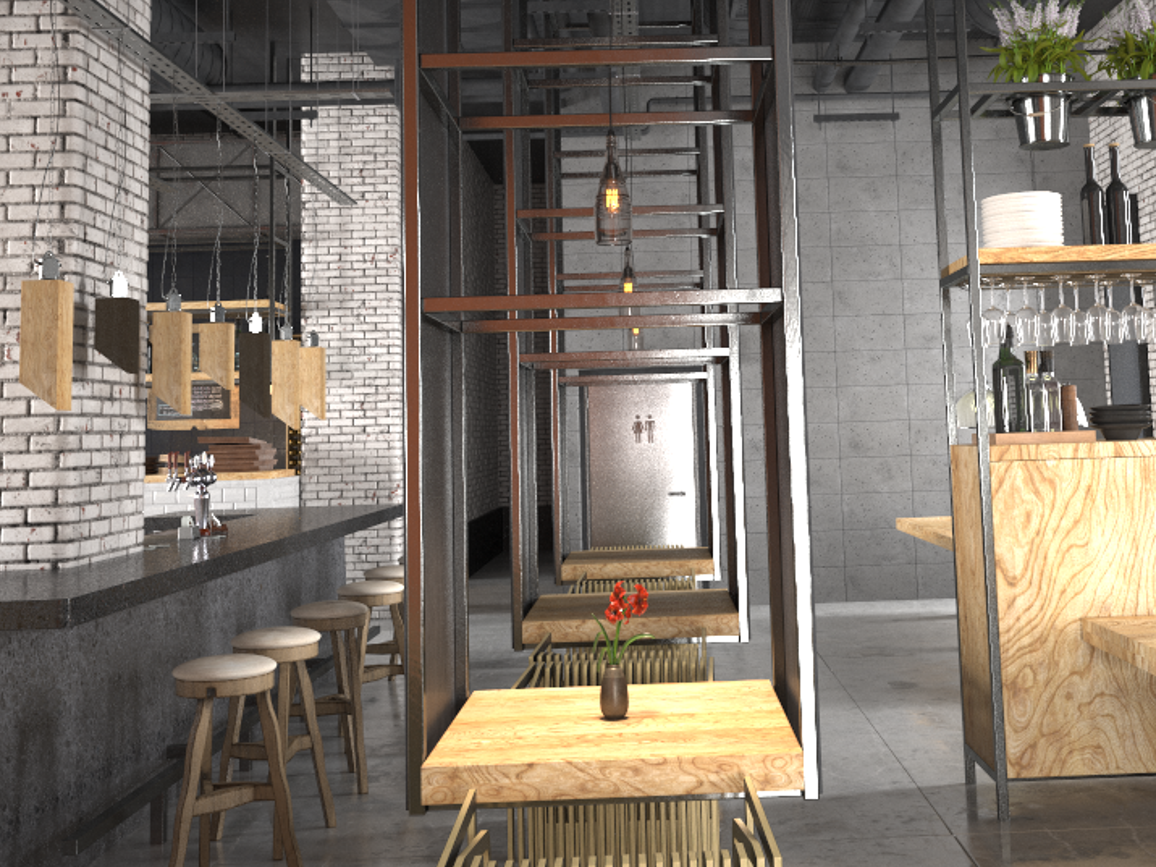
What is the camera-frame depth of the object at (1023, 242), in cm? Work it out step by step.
Opposite edges: (981, 242), (1062, 240)
Real size across the view ≈ 34.3 cm
Size in the image = √((1062 − 981)² + (242 − 240)²) = 81 px
Focal length ≈ 1430 px
Distance = focal length × real size ÷ size in the image = 1430 × 34.3 ÷ 81 = 605.5 cm
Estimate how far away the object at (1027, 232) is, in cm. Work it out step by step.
Opposite edges: (981, 235), (1063, 234)
Real size across the view ≈ 34.7 cm
Size in the image = √((1063 − 981)² + (235 − 234)²) = 82 px
Distance = focal length × real size ÷ size in the image = 1430 × 34.7 ÷ 82 = 605.1 cm
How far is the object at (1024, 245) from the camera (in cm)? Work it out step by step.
Opposite edges: (997, 247), (1064, 244)
Real size across the view ≈ 28.6 cm
Size in the image = √((1064 − 997)² + (247 − 244)²) = 67 px
Distance = focal length × real size ÷ size in the image = 1430 × 28.6 ÷ 67 = 610.4 cm
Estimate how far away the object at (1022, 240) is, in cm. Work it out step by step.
Opposite edges: (981, 241), (1063, 239)
Real size across the view ≈ 34.9 cm
Size in the image = √((1063 − 981)² + (241 − 239)²) = 82 px
Distance = focal length × real size ÷ size in the image = 1430 × 34.9 ÷ 82 = 608.6 cm
